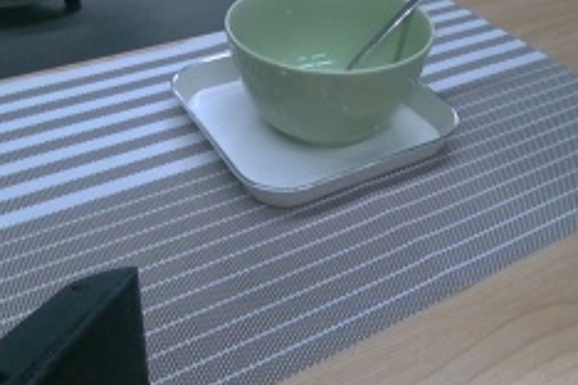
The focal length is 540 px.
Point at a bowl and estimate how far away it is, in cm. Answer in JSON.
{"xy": [305, 23], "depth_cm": 35.5}
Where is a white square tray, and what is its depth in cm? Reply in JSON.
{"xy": [290, 171], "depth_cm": 32.0}
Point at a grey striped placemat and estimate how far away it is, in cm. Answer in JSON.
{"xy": [75, 181], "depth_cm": 31.0}
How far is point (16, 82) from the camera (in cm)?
37.8
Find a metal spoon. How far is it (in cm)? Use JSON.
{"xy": [396, 20], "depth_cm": 33.2}
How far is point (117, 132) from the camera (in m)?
0.34
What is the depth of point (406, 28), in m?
0.34
